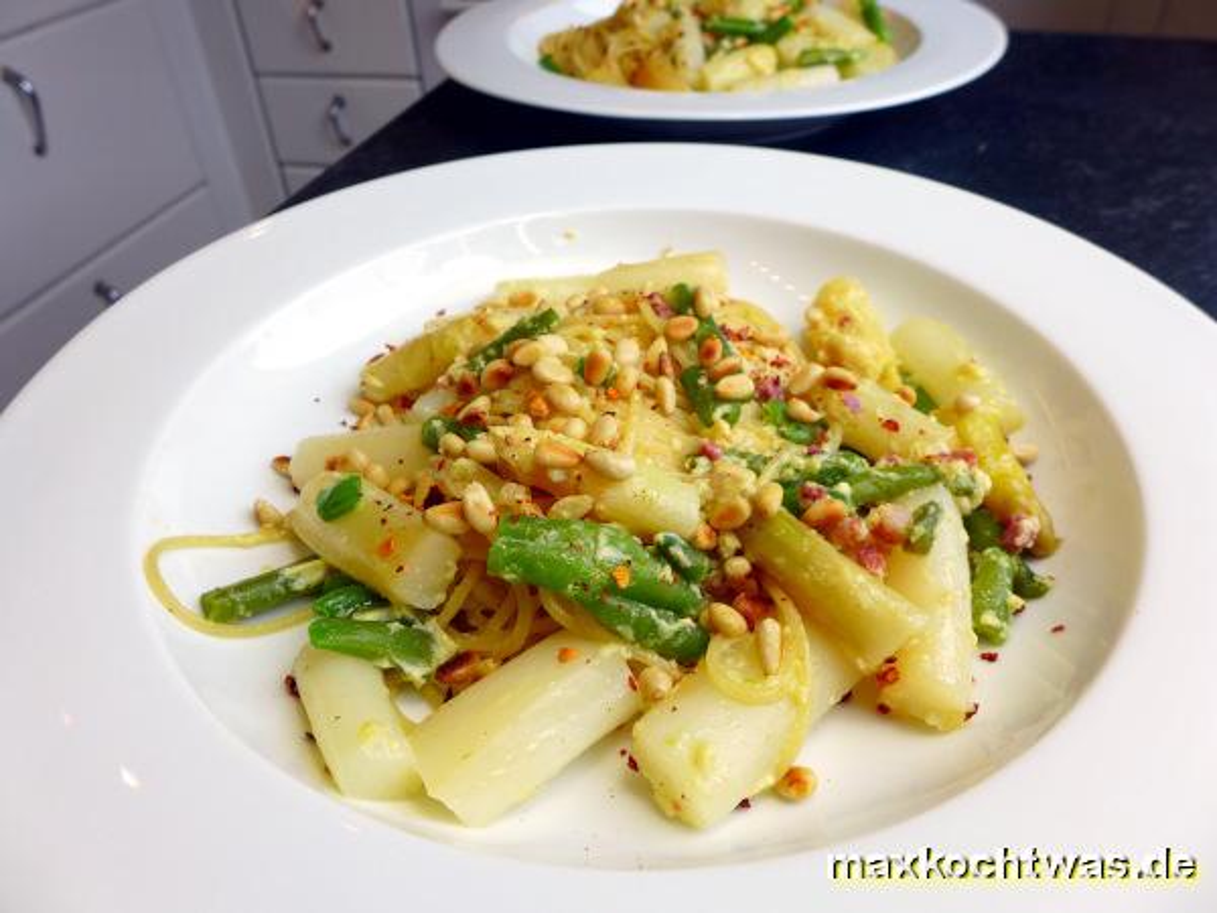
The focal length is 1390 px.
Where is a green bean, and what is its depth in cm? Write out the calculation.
Position in the image: (264, 591)
Endpoints: (203, 611), (327, 571)
Size in pixels = √((327 − 203)² + (611 − 571)²) = 130 px
Real size ≈ 2.8 cm
Distance = focal length × real size / size in pixels = 1390 × 2.8 / 130 = 29.9 cm
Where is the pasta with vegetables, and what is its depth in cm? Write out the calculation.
Position in the image: (641, 538)
Endpoints: (179, 611), (1023, 473)
Size in pixels = √((1023 − 179)² + (611 − 473)²) = 855 px
Real size ≈ 18.0 cm
Distance = focal length × real size / size in pixels = 1390 × 18.0 / 855 = 29.3 cm
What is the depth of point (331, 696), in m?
0.274
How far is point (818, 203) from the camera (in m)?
0.393
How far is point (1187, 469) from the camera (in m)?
0.291
